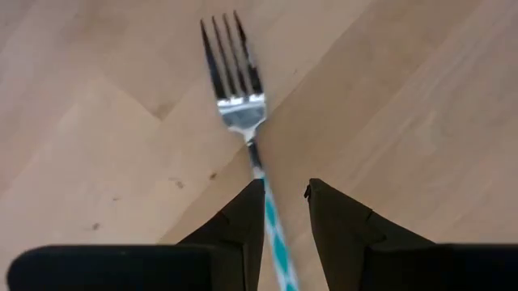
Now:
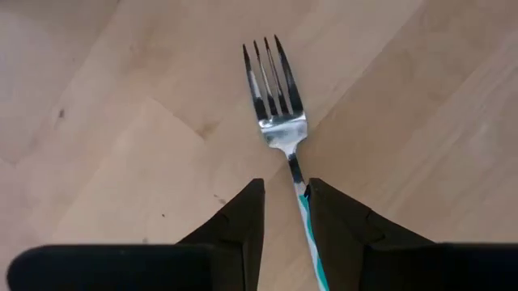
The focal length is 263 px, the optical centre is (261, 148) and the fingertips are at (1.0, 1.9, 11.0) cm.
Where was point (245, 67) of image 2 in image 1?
[203, 45]
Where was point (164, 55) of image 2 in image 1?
[114, 26]
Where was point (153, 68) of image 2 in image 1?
[100, 40]
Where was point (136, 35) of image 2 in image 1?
[80, 1]
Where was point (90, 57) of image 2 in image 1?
[26, 22]
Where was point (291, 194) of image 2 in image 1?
[249, 177]
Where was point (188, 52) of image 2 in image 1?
[141, 25]
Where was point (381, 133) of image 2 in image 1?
[337, 119]
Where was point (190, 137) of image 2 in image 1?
[145, 119]
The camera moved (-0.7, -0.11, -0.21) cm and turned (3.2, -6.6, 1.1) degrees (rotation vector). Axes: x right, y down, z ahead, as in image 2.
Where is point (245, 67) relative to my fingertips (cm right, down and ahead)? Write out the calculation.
Same point in image 1: (203, 45)
Lens distortion: small
With the camera's turn undone = (203, 45) rotated by (-3.2, 6.6, -1.1) degrees = (233, 64)
Disparity in x = 233 − 245 = -12 px
Pixels from centre = 233 − 261 = -28 px
Depth = (focal length × move right − pixels from centre × move ahead) ÷ disparity = (263 × (-0.7) − (-28) × (-0.21)) ÷ (-12) = (-184.1 − 5.88) ÷ (-12) = -189.98 ÷ (-12) = 15.8 cm
Right of the camera = (x − centre x) × depth ÷ focal length = (245 − 261) × 15.8 ÷ 263 = -1.0 cm
Down from the camera = (y − centre y) × depth ÷ focal length = (67 − 148) × 15.8 ÷ 263 = -4.9 cm
Offset = (right, down, depth) − fingertips = (-1.0, -4.9, 15.8) − (1.0, 1.9, 11.0) = (-2.0, -6.8, 4.8) cm
Would the fingertips close on that exact spot? no
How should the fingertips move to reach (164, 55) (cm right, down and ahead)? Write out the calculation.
Same point in image 1: (114, 26)
Lens distortion: small, but the point shifts too little to triangulate reliably
Estimated depth ≈ 15.8 cm
Right of the camera = (x − centre x) × depth ÷ focal length = (164 − 261) × 15.8 ÷ 263 = -5.8 cm
Down from the camera = (y − centre y) × depth ÷ focal length = (55 − 148) × 15.8 ÷ 263 = -5.6 cm
Offset = (right, down, depth) − fingertips = (-5.8, -5.6, 15.8) − (1.0, 1.9, 11.0) = (-6.8, -7.5, 4.8) cm
Would the fingertips close on that exact spot? no
